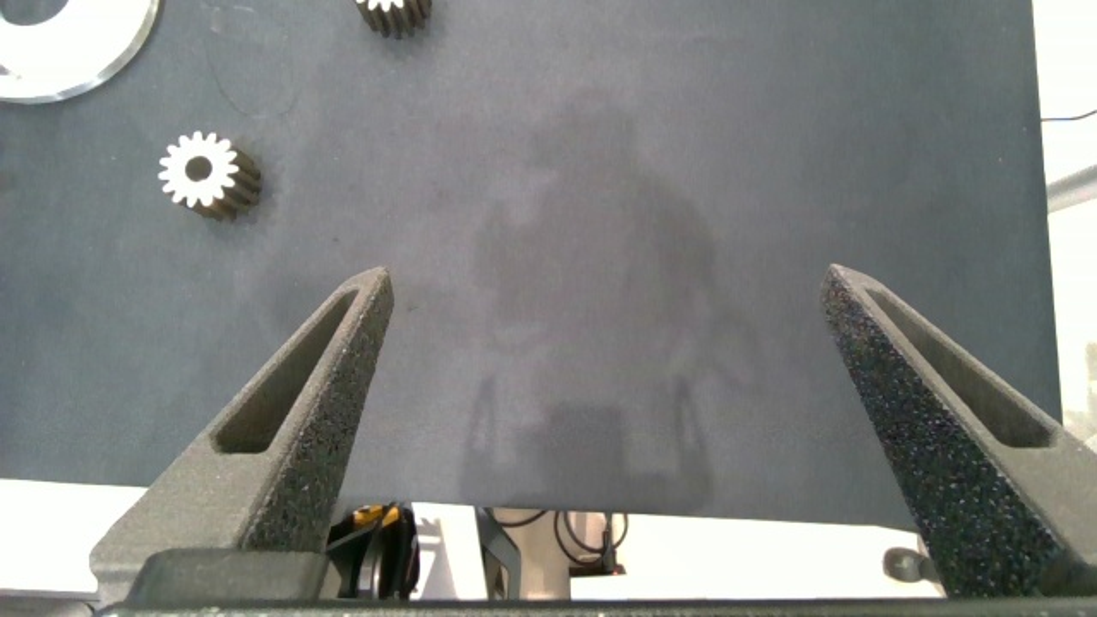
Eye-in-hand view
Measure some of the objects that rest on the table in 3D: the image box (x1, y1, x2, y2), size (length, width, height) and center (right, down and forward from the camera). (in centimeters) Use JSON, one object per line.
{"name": "small metal gear", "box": [159, 132, 261, 219], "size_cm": [4.4, 4.1, 2.6], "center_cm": [-18.3, -7.1, 30.8]}

